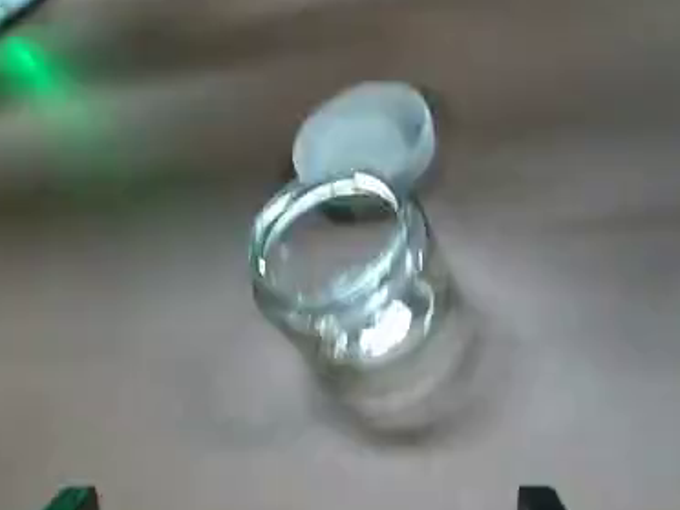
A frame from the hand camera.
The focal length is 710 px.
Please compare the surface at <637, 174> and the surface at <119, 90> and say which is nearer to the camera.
the surface at <637, 174>
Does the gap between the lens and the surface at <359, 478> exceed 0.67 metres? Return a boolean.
false
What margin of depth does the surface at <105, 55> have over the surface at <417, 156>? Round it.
0.26 metres
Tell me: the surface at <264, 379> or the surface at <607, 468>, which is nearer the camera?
the surface at <607, 468>
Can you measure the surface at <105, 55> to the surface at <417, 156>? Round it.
0.39 metres
